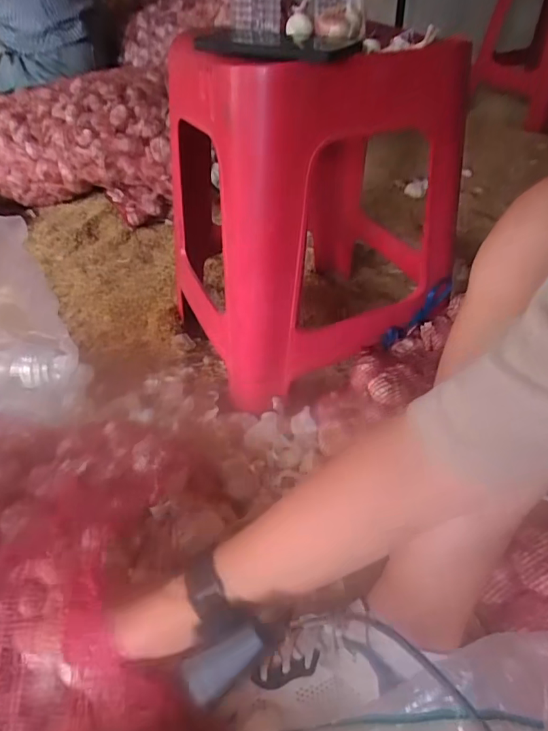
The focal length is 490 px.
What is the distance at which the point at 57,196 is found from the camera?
135.2 centimetres

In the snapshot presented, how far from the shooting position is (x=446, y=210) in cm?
63.8

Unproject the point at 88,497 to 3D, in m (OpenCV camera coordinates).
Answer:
(-0.224, 0.160, 0.591)

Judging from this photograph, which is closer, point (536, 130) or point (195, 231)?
point (195, 231)

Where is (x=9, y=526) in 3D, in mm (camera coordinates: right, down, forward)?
(-287, 175, 532)

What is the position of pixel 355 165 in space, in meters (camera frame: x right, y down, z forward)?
(0.132, -0.324, 0.792)

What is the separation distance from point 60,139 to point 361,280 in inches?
32.82

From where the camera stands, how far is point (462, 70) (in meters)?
0.551

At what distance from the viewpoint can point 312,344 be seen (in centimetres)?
67.3

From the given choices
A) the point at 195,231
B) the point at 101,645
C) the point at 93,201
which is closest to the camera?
the point at 101,645

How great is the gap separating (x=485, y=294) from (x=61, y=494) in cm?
51.1

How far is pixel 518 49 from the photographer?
63.92 inches

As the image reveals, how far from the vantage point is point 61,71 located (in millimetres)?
1551

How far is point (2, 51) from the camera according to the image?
1549 mm

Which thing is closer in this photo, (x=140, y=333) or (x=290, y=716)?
(x=290, y=716)

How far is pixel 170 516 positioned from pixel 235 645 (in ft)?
0.817

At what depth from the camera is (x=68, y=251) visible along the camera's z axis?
3.964 feet

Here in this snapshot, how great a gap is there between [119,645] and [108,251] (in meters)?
0.998

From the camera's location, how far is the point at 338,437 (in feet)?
2.023

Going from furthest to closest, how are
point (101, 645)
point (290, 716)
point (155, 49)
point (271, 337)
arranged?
1. point (155, 49)
2. point (271, 337)
3. point (290, 716)
4. point (101, 645)

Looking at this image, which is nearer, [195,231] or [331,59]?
[331,59]

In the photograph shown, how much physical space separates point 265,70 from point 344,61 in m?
0.076

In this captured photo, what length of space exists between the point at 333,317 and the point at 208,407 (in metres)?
0.395
